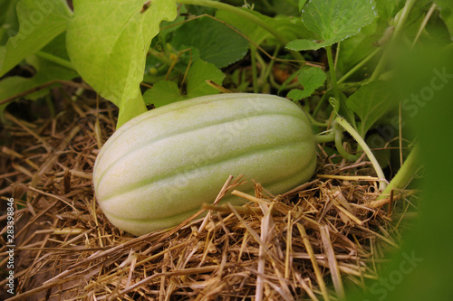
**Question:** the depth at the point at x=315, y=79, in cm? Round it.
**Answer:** 51

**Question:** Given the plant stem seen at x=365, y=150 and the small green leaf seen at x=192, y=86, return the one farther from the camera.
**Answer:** small green leaf

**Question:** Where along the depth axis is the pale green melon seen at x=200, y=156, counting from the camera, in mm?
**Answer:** 443

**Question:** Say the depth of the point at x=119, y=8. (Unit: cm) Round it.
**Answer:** 51

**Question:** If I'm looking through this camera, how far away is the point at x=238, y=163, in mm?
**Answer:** 450

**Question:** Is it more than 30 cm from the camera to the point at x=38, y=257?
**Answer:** Yes

